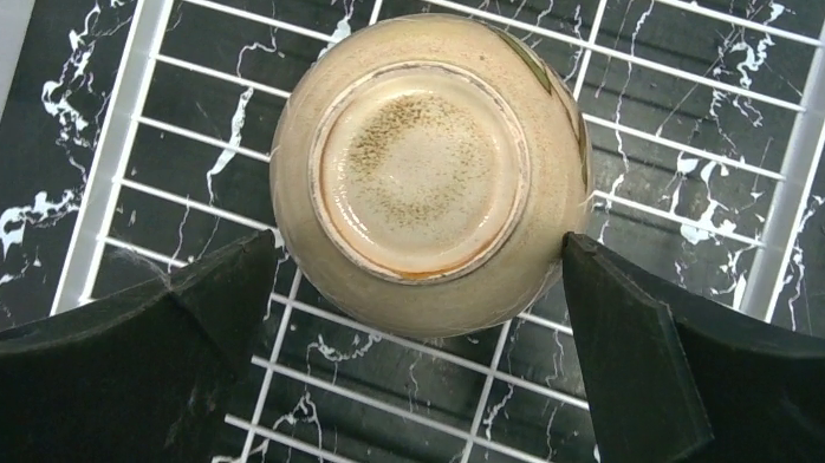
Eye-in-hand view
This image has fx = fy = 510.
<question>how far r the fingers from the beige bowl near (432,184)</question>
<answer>Something like 24 mm.</answer>
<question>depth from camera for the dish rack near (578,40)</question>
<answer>Looks like 238 mm.</answer>
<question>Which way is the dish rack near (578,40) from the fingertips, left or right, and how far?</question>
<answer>Should be 73 mm right.</answer>
